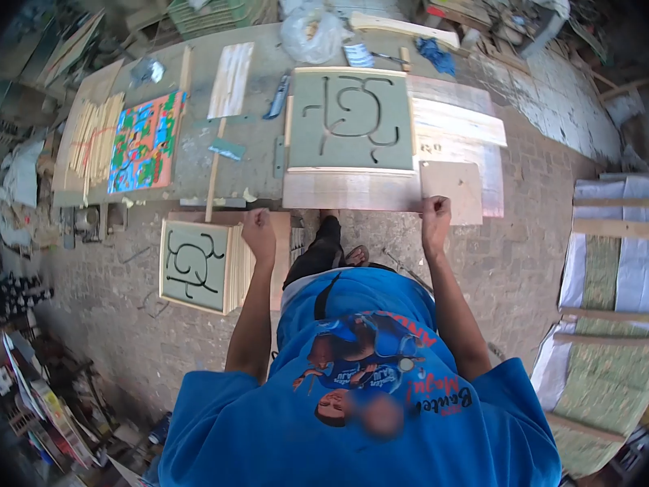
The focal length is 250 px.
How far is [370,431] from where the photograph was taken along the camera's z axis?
160 mm

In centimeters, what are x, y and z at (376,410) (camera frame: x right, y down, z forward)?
(4.7, 15.0, 18.5)

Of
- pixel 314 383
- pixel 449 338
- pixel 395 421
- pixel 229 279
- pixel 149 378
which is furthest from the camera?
pixel 149 378

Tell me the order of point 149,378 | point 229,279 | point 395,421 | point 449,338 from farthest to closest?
point 149,378 > point 229,279 > point 449,338 > point 395,421

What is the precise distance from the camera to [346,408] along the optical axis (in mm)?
190

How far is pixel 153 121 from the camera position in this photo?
537mm

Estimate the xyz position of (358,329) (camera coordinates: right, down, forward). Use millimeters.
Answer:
(44, 110, 305)

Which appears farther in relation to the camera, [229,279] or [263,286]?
[229,279]

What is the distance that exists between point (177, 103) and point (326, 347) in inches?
27.96

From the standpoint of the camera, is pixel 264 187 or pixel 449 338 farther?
pixel 264 187

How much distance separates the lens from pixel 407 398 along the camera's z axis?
7.59 inches

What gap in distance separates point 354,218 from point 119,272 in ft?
5.435

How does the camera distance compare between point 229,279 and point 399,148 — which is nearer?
point 399,148

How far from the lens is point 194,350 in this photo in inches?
53.22

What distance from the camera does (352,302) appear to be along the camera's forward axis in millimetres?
390

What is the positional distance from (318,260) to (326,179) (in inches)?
7.83

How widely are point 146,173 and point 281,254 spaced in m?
0.576

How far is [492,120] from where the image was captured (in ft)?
1.707

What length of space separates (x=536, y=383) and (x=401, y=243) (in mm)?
1708

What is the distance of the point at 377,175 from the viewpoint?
0.562 meters

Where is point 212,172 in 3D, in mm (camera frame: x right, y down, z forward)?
(-286, -183, 577)

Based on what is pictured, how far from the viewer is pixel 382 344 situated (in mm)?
266

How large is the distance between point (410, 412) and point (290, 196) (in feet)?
1.600
